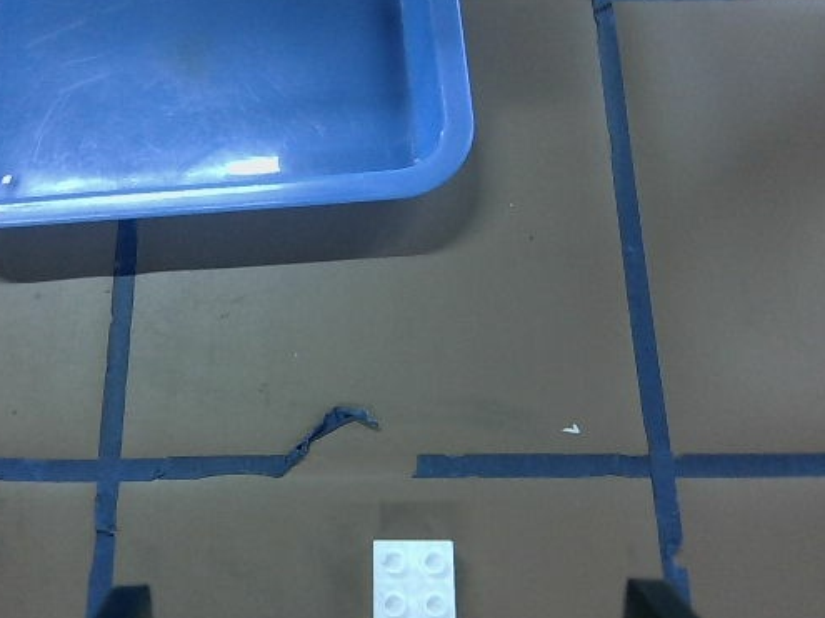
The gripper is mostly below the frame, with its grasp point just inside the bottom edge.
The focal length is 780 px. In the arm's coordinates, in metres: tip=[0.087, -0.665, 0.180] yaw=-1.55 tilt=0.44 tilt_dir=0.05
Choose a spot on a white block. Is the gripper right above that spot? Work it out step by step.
White block: at (414, 573)
Where the gripper would land: (367, 595)
Error right in the picture ≈ 0.018 m
Error up in the picture ≈ 0.009 m
Picture right, in the arm's axes = (cos(yaw), sin(yaw)) = (cos(-1.55), sin(-1.55)) = (0.021, -1.000)
Picture up, in the arm's axes = (-sin(yaw), cos(yaw)) = (1.000, 0.021)
Move = error right × picture right + error up × picture up = 0.018 × (0.021, -1.000) + 0.009 × (1.000, 0.021) = (0.009, -0.018) m
New position = tip + move = (0.087, -0.665) + (0.009, -0.018) = (0.096, -0.683) m
Distance to move = √(0.009² + (-0.018)²) = 0.02012 m
Lined up (within 0.02 m)? 0.02012 ≥ 0.02, so no
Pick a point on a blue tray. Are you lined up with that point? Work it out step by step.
Blue tray: at (114, 69)
Where the gripper would land: (367, 595)
Error right in the picture ≈ -0.121 m
Error up in the picture ≈ 0.258 m
Picture right, in the arm's axes = (cos(yaw), sin(yaw)) = (cos(-1.55), sin(-1.55)) = (0.021, -1.000)
Picture up, in the arm's axes = (-sin(yaw), cos(yaw)) = (1.000, 0.021)
Move = error right × picture right + error up × picture up = -0.121 × (0.021, -1.000) + 0.258 × (1.000, 0.021) = (0.255, 0.126) m
New position = tip + move = (0.087, -0.665) + (0.255, 0.126) = (0.342, -0.539) m
Distance to move = √(0.255² + 0.126²) = 0.284 m
Lined up (within 0.02 m)? 0.284 ≥ 0.02, so no
